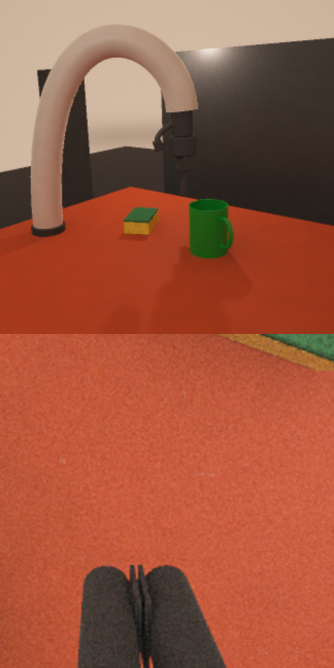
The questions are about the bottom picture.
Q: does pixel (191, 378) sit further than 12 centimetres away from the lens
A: Yes
